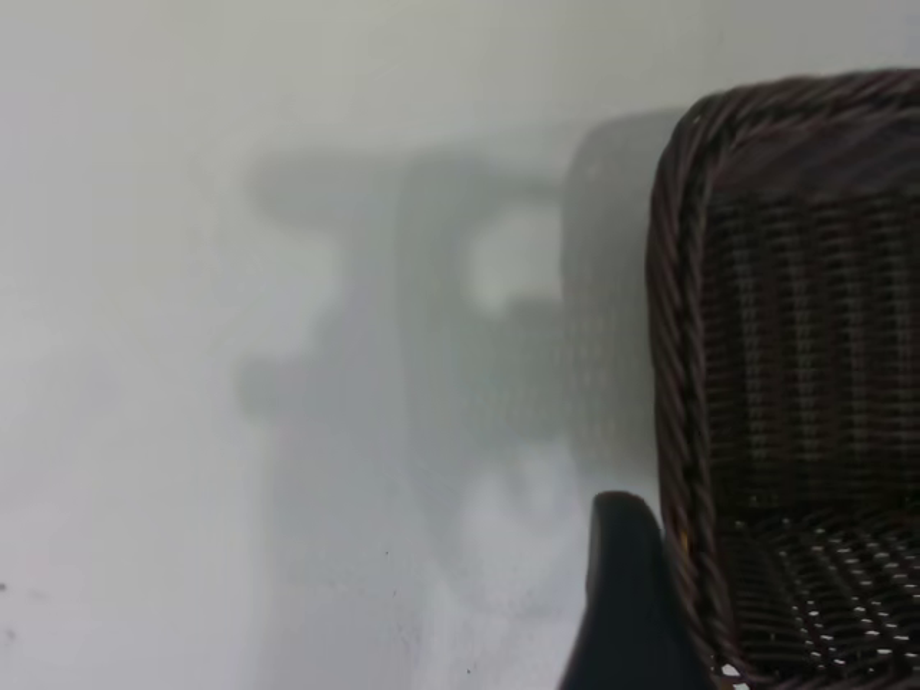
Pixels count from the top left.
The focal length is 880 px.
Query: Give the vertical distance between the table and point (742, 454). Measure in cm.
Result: 1.6 centimetres
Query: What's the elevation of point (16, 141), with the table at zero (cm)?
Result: 0.0 centimetres
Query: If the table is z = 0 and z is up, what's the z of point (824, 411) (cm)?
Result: 1.6 centimetres
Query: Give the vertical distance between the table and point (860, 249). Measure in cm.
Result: 1.6 centimetres
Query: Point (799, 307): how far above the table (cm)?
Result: 1.6 centimetres
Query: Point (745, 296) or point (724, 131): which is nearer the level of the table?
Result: point (745, 296)
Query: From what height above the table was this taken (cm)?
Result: 36.4 centimetres
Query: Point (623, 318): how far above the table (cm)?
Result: 0.0 centimetres
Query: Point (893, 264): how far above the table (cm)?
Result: 1.7 centimetres
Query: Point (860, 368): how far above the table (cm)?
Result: 1.7 centimetres
